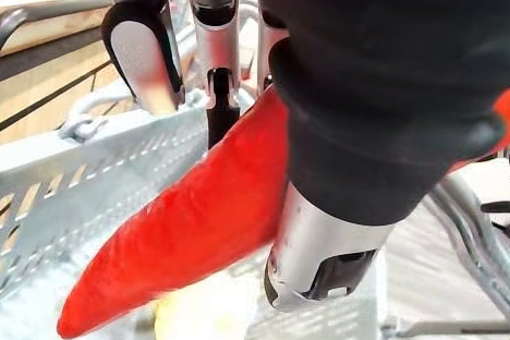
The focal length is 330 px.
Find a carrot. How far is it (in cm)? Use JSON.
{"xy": [219, 213], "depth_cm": 9.9}
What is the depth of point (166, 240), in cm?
11.0
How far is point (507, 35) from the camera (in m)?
0.047
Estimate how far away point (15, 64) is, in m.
0.374
